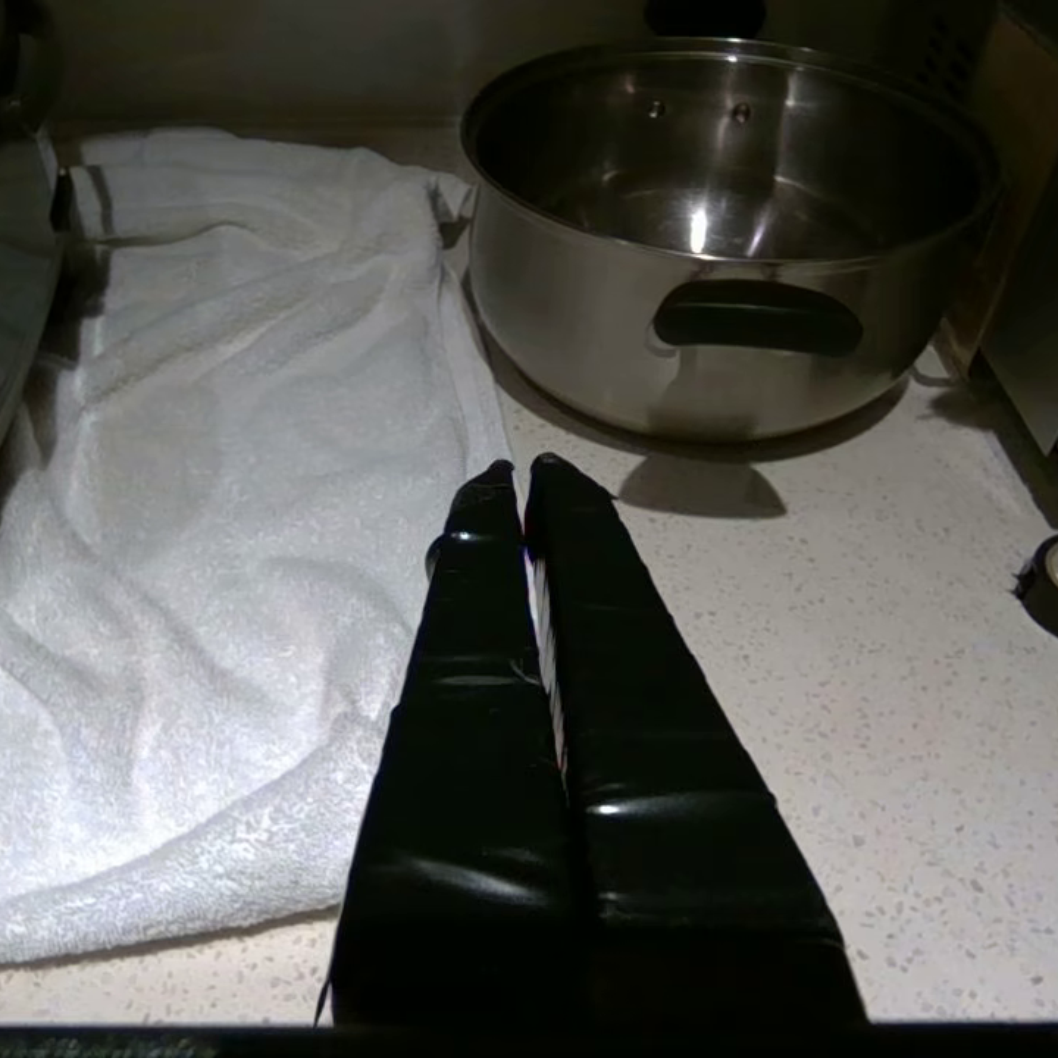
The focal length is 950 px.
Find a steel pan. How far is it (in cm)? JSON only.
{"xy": [728, 221], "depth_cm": 57.2}
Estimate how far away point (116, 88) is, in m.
0.660
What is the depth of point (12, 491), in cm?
42.0
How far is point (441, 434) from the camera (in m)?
0.472
